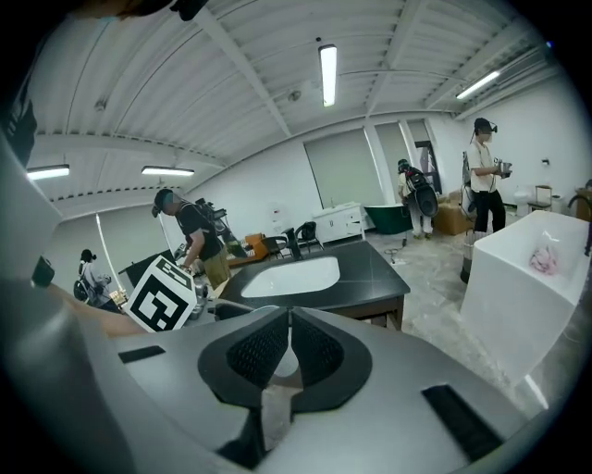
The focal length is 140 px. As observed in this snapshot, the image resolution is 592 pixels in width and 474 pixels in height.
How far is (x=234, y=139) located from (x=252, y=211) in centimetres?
181.2

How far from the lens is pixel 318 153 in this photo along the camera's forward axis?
310.0cm

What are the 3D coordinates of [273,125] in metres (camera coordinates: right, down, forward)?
(-0.460, -2.370, 2.501)

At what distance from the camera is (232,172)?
3.462 metres

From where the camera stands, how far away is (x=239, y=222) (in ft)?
12.376

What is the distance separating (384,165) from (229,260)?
14.862 ft

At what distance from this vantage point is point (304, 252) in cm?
326.3

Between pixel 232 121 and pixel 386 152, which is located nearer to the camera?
pixel 232 121

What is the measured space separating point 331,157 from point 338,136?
58.5 cm

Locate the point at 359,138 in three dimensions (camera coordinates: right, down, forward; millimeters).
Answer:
(1581, -2429, 2858)

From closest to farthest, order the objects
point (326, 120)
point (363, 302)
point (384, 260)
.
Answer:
point (363, 302), point (384, 260), point (326, 120)

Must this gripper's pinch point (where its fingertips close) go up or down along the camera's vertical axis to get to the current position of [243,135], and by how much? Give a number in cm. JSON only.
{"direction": "up", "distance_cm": 222.9}

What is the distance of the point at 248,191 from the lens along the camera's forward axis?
11.541 ft

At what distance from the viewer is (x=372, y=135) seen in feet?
8.862

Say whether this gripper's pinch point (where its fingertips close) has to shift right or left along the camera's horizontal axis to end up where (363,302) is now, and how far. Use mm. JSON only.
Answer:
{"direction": "right", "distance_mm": 189}

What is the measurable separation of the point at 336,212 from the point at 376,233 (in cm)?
112.7

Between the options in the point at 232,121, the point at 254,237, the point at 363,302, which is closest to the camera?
the point at 363,302

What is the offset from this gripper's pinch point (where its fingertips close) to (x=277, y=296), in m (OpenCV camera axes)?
(-0.059, 0.167, 0.386)

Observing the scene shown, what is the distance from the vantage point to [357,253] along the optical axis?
65.0 cm

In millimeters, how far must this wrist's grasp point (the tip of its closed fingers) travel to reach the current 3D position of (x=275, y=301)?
403

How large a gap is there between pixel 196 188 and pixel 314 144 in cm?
371.5

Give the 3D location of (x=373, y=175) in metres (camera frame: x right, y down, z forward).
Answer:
(1.926, -1.521, 3.036)

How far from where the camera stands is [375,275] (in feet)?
1.404

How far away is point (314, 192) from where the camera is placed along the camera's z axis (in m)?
3.287

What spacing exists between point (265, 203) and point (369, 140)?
304.7cm

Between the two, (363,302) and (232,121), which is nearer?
(363,302)

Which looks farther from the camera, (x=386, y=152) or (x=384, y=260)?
(x=386, y=152)
